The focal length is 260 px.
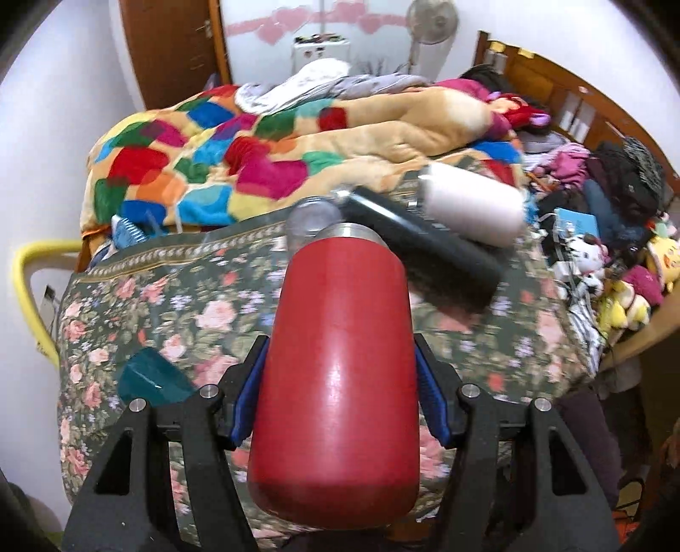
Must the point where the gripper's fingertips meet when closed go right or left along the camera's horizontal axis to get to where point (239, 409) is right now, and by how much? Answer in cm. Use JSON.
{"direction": "left", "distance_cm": 3.1}

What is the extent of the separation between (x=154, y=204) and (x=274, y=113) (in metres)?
0.441

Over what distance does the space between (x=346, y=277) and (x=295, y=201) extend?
406 mm

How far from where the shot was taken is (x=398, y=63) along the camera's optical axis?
1.558 meters

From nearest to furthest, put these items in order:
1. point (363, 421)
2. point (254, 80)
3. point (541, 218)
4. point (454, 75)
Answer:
point (363, 421), point (541, 218), point (454, 75), point (254, 80)

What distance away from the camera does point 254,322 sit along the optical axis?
26.7 cm

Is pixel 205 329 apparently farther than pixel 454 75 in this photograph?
No

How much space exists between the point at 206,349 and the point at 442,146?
25.85 inches

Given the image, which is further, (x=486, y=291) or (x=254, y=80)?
(x=254, y=80)

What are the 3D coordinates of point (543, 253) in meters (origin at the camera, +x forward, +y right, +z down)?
(0.535, 0.534, -0.052)

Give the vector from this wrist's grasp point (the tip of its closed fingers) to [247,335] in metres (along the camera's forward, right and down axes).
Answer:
(0.130, -0.099, 0.031)

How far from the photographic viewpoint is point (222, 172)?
22.52 inches

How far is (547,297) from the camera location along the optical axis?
28.0cm

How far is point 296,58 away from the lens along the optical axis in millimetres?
1224

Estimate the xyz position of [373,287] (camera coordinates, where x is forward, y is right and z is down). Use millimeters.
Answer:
(96, 12, 5)

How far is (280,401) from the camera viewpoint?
71mm

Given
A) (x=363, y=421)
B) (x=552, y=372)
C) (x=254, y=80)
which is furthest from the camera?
(x=254, y=80)

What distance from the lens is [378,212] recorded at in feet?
0.874

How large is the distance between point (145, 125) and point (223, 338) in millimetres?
729

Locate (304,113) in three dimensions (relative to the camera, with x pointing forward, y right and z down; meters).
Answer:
(0.622, -0.103, -0.444)

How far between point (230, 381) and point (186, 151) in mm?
739

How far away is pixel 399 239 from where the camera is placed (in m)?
0.261

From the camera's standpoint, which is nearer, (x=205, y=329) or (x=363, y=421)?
(x=363, y=421)

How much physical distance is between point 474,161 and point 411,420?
0.593 meters

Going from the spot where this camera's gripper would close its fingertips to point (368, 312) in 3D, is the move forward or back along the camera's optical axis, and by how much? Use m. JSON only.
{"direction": "back", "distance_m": 0.042}

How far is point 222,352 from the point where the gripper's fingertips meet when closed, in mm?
182

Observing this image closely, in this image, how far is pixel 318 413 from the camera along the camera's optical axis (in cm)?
6.5
